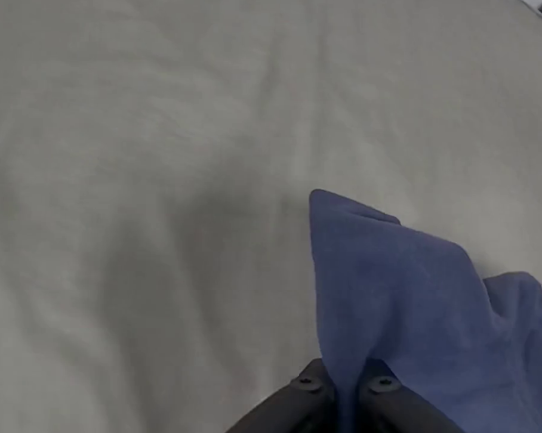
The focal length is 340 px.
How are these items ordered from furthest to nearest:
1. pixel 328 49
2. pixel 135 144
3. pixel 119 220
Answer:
pixel 328 49, pixel 135 144, pixel 119 220

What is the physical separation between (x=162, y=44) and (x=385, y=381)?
28.5cm

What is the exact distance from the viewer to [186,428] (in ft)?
0.49

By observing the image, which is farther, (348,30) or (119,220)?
(348,30)

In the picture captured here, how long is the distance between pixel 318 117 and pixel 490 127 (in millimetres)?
206

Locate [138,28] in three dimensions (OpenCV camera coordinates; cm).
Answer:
(-12.4, -16.2, 25.9)

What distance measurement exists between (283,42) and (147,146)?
0.525 feet

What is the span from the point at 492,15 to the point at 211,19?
0.58m

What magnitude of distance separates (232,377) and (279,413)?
96mm

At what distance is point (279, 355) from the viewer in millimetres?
174

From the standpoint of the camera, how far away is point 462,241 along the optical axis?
229 millimetres

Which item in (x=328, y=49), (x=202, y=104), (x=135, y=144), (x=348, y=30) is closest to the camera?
(x=135, y=144)

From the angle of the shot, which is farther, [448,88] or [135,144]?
[448,88]

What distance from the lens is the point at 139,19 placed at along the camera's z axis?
0.868 feet

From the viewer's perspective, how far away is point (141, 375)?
0.16m

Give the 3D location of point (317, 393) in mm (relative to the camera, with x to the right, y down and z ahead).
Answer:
(11, 49, 85)

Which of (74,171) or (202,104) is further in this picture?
(202,104)

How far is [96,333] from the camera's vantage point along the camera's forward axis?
0.16 metres

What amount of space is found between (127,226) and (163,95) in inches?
4.04

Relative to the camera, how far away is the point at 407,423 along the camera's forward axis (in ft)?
0.22

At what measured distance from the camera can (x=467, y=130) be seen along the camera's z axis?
0.949ft

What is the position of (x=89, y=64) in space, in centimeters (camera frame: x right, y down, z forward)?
(-15.1, -11.8, 23.4)

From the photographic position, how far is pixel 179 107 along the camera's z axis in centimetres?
23.2
